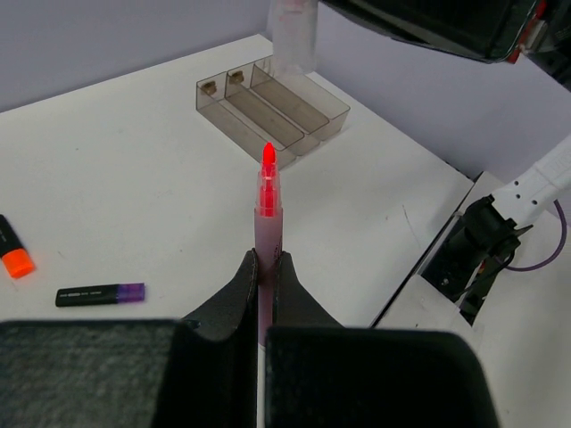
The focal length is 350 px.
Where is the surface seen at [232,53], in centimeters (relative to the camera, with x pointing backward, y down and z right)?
(-87.8, -41.1, -13.1)

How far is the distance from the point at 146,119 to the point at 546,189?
26.44 inches

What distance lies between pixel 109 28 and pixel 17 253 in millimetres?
454

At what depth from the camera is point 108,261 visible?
0.491 metres

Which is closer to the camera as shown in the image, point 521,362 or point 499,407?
point 499,407

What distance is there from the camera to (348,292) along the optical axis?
55.4 cm

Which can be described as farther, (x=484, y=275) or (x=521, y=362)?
(x=484, y=275)

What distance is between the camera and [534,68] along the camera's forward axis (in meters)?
0.655

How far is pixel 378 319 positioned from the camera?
54.1 cm

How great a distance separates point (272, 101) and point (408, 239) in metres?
0.429

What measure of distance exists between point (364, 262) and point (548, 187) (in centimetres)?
28.0

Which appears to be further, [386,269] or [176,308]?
[386,269]

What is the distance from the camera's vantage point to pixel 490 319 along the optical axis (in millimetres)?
597

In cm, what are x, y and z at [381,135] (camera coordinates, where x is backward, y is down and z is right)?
(-82.4, -19.2, 23.0)

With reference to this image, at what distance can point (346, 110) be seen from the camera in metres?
0.744

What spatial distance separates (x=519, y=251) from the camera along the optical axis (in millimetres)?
694

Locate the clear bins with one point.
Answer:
(272, 111)

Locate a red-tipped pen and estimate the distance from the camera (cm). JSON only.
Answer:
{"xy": [267, 201], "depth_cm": 12.9}

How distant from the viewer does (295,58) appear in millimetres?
98
